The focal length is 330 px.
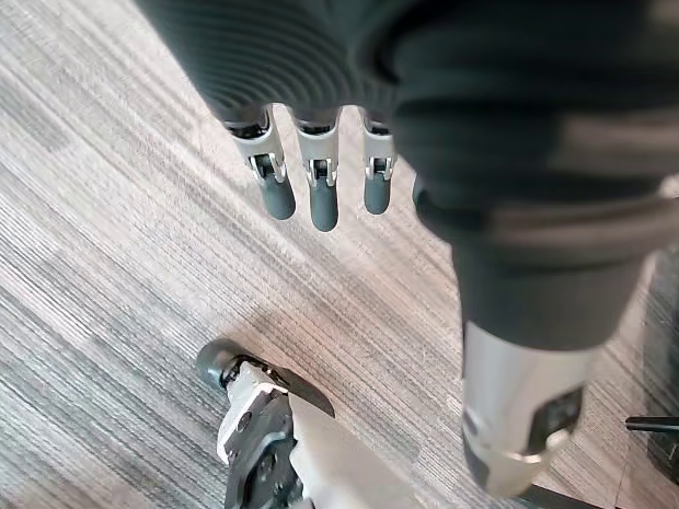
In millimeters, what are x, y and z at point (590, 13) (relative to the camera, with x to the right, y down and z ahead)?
(28, -26, 36)

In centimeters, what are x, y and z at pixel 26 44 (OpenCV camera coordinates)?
(-41.9, -28.2, 45.6)

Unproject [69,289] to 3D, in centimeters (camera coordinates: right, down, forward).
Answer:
(-32.4, 4.2, 40.5)

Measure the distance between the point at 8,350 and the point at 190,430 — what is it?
21.7 centimetres

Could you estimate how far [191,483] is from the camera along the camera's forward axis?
1.242 ft

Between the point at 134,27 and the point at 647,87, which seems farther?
the point at 134,27

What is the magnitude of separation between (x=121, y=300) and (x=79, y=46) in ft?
1.186

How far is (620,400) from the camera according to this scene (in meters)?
0.579

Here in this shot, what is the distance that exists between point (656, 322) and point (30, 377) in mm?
1048

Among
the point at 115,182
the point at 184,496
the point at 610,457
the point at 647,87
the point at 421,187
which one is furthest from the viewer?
the point at 610,457

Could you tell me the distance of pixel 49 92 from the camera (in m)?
0.452

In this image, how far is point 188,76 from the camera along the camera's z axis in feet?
0.267

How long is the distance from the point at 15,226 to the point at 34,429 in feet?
0.779

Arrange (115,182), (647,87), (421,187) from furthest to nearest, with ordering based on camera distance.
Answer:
(115,182), (421,187), (647,87)

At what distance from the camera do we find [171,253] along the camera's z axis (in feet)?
1.452

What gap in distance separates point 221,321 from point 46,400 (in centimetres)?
19.7

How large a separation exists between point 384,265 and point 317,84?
448 mm

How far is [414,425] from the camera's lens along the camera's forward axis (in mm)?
458

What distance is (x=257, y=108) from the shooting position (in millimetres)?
98

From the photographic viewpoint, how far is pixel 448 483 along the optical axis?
450 mm

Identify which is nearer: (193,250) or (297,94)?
(297,94)

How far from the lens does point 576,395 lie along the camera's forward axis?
0.197 ft

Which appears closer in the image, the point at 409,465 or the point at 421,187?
the point at 421,187
